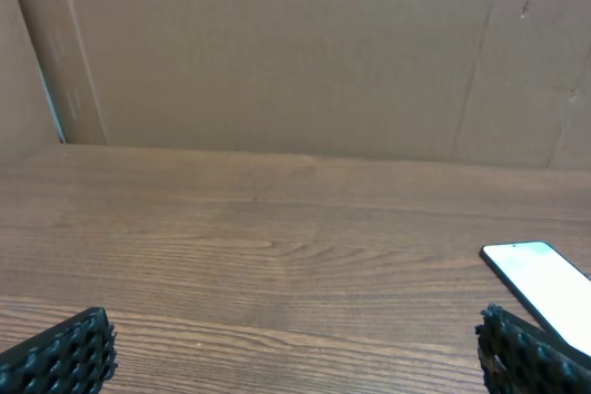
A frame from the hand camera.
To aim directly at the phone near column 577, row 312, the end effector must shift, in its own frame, down.
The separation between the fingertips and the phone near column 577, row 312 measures 0.330 metres.
